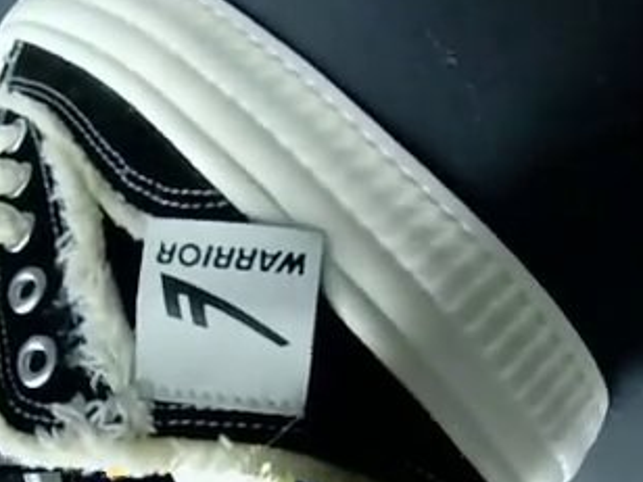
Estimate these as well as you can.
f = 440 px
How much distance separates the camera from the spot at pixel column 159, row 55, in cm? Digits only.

9.0

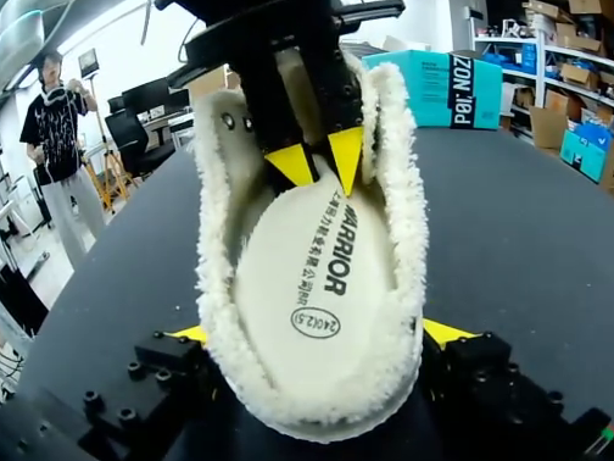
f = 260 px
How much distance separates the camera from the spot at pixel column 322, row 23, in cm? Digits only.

9.4

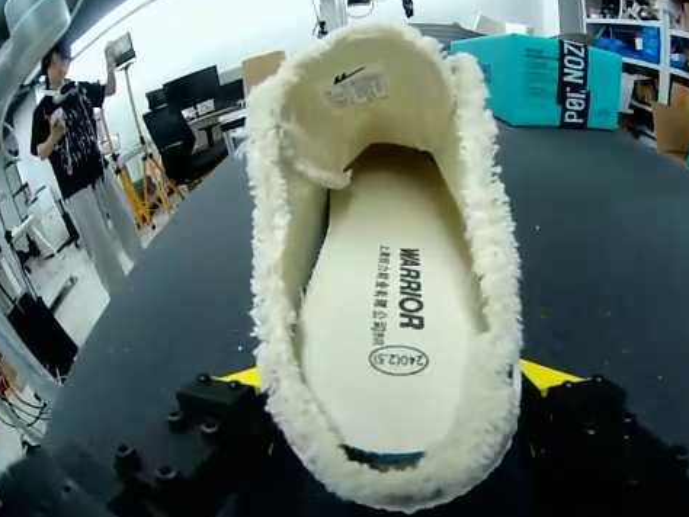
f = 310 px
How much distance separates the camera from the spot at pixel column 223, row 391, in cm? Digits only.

7.1

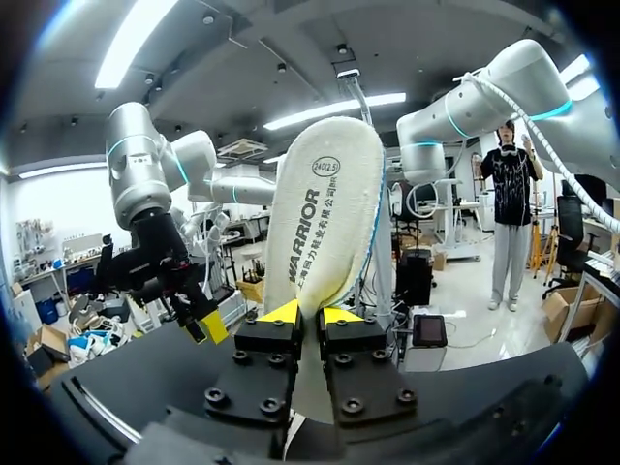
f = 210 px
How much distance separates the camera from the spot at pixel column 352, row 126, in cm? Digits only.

10.6

